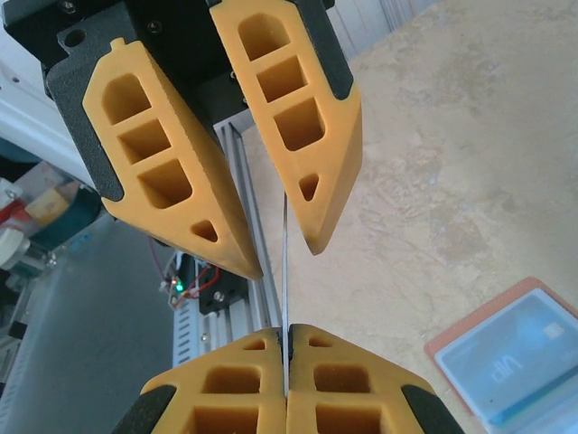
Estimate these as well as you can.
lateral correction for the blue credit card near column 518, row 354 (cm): right: 16.5
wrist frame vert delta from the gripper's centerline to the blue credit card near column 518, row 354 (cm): down: 13.2
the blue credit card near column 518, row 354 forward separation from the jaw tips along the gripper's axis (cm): 11.5
